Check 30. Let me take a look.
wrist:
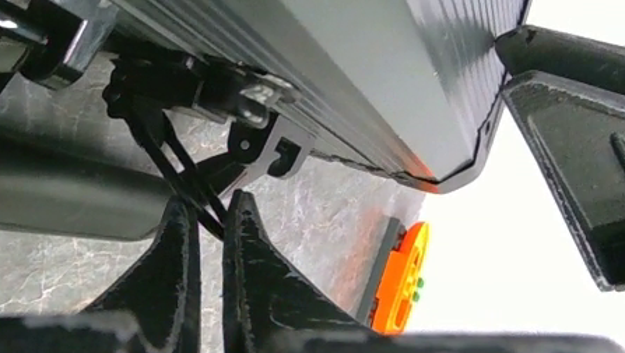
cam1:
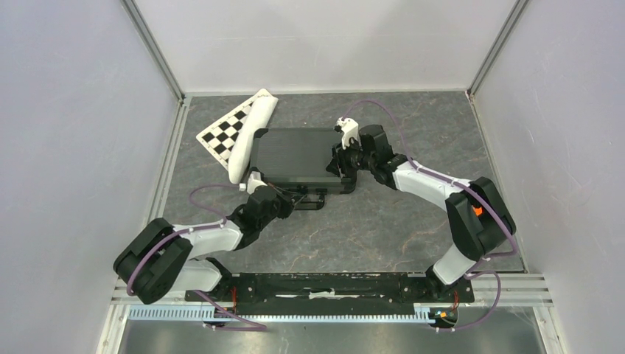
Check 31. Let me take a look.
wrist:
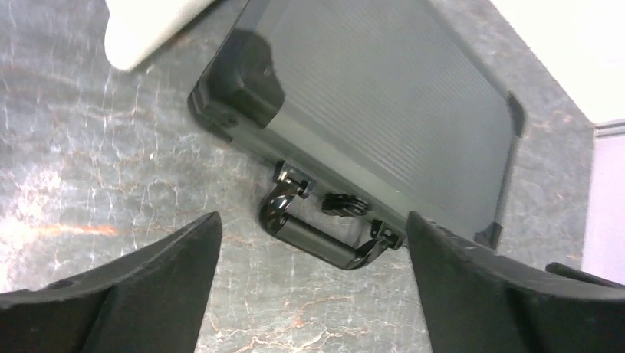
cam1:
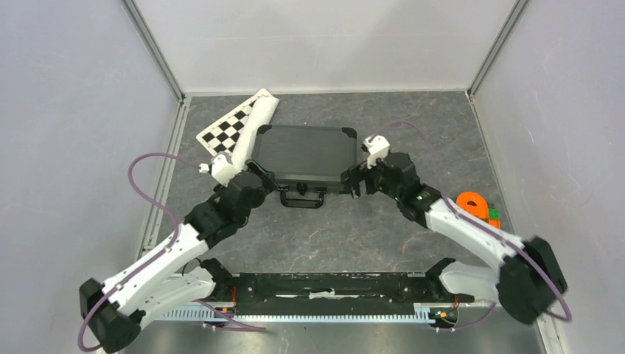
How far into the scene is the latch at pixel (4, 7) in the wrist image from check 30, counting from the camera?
Roughly 89 mm.
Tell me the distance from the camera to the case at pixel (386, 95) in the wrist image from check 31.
It's 276 mm away.
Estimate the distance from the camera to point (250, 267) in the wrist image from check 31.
It's 307 mm away.
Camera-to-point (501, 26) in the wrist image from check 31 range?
Point (501, 26) in the wrist image from check 31 sits about 565 mm away.
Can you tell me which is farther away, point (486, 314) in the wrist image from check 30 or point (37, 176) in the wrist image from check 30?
Point (486, 314) in the wrist image from check 30.
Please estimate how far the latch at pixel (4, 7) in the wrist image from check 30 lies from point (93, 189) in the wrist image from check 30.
Around 75 mm.
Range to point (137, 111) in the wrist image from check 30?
150 mm, roughly.
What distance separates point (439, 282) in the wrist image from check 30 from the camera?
774 mm or so.
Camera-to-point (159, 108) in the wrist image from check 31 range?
Point (159, 108) in the wrist image from check 31 sits about 276 mm away.
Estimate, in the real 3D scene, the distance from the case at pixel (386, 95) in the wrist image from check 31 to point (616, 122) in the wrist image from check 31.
My estimate is 788 mm.
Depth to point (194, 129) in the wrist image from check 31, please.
I'd estimate 289 mm.
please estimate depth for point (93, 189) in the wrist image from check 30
That's 157 mm.
